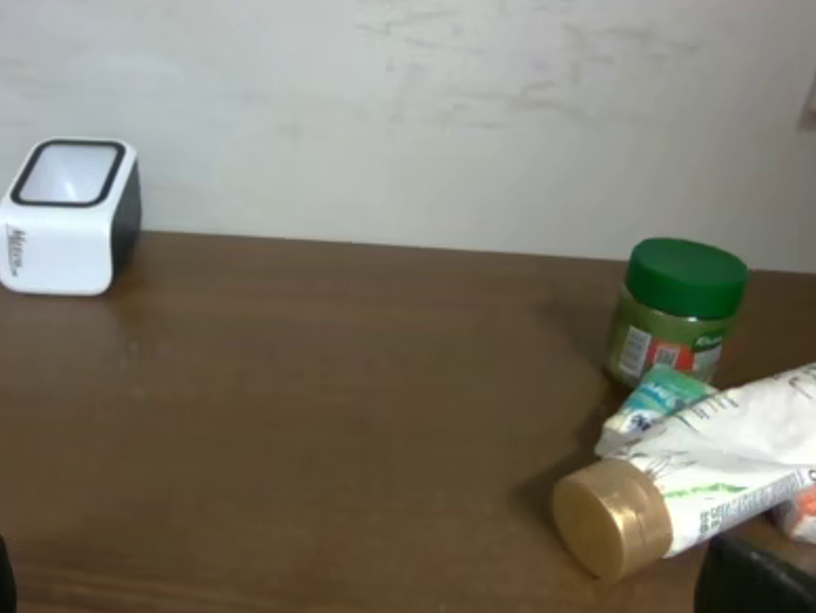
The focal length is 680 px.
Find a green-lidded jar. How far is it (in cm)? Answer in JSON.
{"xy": [684, 280], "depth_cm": 39.1}
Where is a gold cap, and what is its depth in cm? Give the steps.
Position in the image: (611, 513)
Edge pixels: (564, 541), (660, 493)
Span in the image = sqrt((660 - 564)^2 + (541 - 493)^2) = 107 px
True span ≈ 4.9 cm
Distance from the camera = focal length * true span / span in the image = 680 * 4.9 / 107 = 31.1 cm
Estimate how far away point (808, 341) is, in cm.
50.1
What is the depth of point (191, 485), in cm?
34.8
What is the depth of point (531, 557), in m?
0.314
